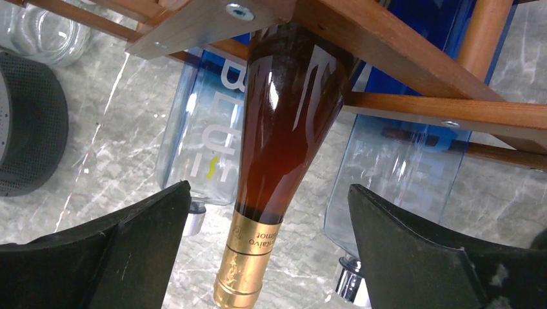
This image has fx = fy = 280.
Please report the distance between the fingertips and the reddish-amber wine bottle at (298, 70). 6.2 centimeters
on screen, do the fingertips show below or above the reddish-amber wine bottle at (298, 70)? below
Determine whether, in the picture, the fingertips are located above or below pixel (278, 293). above
